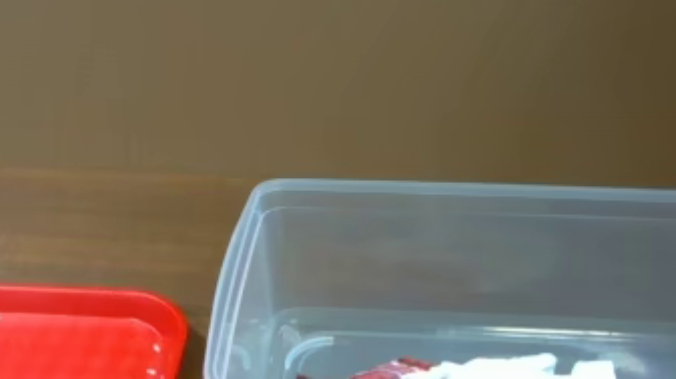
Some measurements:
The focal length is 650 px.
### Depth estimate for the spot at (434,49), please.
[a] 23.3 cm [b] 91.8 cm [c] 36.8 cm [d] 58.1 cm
d

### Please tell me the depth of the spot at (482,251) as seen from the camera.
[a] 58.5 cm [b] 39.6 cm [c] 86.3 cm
b

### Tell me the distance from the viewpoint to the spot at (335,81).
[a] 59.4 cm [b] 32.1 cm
a

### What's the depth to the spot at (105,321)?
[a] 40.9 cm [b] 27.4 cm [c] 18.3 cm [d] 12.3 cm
a

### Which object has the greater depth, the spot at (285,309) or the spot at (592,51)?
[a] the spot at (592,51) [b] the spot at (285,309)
a

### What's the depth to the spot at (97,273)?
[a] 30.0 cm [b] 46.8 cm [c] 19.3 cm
b

